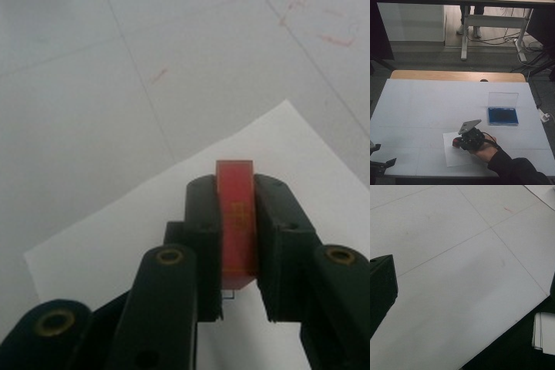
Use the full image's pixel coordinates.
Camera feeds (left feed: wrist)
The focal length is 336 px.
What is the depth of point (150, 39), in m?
0.200
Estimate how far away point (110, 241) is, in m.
0.147
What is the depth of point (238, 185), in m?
0.101
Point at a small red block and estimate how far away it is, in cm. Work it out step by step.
Pixel: (236, 212)
Edges: (233, 162), (240, 288)
Span in the image = √((240 − 233)² + (288 − 162)²) = 126 px
Actual span ≈ 3.9 cm
Distance from the camera = focal length × actual span / span in the image = 336 × 3.9 / 126 = 10.4 cm
